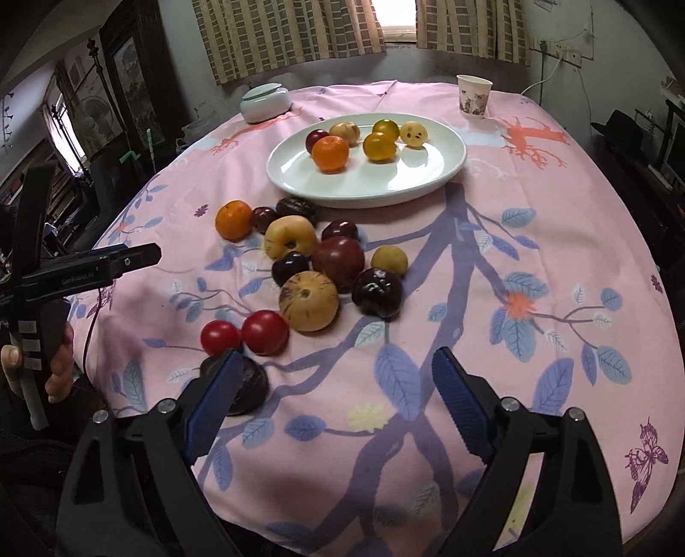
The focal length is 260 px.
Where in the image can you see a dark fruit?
(248,386)

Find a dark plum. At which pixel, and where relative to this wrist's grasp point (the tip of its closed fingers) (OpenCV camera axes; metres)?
(316, 138), offset (-0.033, -0.231, 0.197)

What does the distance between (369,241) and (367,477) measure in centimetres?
19.1

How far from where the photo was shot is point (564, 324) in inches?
5.70

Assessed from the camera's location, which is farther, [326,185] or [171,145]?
[171,145]

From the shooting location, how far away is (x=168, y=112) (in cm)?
119.5

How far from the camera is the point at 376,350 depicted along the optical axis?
6.83 inches

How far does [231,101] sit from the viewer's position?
122.4cm

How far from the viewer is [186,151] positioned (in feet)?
1.762

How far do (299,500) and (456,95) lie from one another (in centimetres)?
76.3

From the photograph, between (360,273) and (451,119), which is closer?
(360,273)

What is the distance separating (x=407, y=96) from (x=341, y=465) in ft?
2.279

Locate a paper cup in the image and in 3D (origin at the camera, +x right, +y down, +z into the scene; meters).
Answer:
(473, 95), at (0.256, -0.350, 0.361)

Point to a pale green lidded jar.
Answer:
(266, 102)

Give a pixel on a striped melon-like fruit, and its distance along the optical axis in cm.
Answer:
[308,301], 17.2 cm

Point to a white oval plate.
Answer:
[428, 180]

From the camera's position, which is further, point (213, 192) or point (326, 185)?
point (213, 192)

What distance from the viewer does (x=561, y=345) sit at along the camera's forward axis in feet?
0.446

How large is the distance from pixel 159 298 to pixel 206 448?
0.244 metres

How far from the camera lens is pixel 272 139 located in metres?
0.452

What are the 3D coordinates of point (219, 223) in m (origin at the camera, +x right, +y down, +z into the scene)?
(-0.130, -0.061, 0.262)

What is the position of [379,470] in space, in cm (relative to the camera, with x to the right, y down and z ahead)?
(2.1, 9.8, 10.9)

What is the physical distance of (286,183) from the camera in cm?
30.6
